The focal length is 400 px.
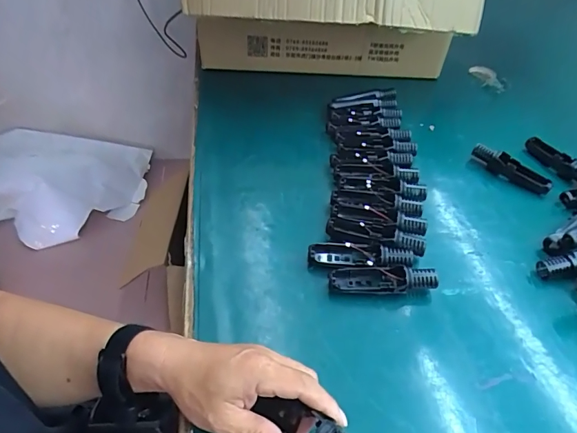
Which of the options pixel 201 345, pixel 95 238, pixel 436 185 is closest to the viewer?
pixel 201 345

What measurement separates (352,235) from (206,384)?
25.3 cm

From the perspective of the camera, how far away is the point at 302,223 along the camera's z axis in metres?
0.53

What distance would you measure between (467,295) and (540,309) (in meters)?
0.09

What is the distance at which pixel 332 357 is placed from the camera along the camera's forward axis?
402 millimetres

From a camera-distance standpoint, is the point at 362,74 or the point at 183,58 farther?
the point at 183,58

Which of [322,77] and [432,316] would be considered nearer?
[432,316]

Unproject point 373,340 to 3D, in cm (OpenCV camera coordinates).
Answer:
(9.0, 13.0, 41.7)

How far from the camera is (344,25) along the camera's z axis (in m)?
0.67

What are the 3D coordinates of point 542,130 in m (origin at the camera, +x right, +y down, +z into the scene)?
(0.707, -0.239, 1.105)

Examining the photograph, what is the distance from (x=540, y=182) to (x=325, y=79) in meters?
0.45

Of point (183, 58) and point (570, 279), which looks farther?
point (183, 58)

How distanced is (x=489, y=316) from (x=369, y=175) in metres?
0.24

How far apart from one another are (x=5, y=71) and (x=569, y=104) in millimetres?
1961

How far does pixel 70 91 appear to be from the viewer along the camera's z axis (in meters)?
1.63

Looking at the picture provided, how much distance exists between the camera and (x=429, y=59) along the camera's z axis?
0.79 metres

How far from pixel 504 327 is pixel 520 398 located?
74mm

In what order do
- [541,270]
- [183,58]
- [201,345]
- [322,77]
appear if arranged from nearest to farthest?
[201,345] → [541,270] → [322,77] → [183,58]

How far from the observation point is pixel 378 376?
1.275 feet

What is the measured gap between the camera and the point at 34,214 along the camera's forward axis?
1457mm

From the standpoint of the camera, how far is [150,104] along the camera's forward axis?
5.193ft

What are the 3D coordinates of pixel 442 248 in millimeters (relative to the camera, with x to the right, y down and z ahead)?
(196, 41, 504)

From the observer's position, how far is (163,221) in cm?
205.9
